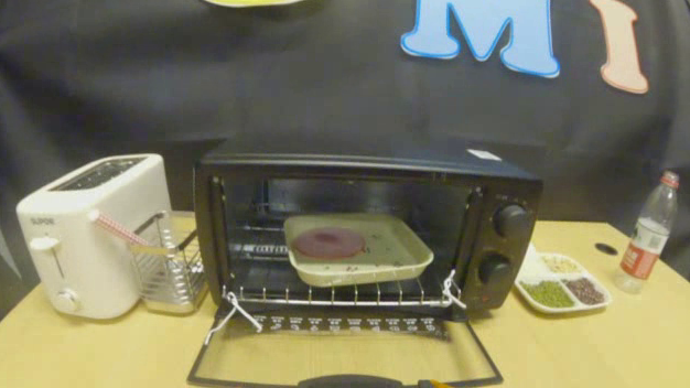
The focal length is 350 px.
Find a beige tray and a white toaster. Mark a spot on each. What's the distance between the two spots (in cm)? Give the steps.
Beige tray: pixel (390, 251), depth: about 40.1 cm
White toaster: pixel (93, 235), depth: about 32.3 cm
Difference across the image: about 32.7 cm
Depth difference = 40.1 - 32.3 = 7.8 cm
Straight-line distance = sqrt(difference across the image^2 + depth difference^2) = sqrt(32.7^2 + 7.8^2) = 33.6 cm
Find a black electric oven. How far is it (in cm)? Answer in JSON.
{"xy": [489, 196], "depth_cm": 31.5}
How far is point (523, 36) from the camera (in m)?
0.524
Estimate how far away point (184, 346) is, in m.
0.353
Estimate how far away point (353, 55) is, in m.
0.545
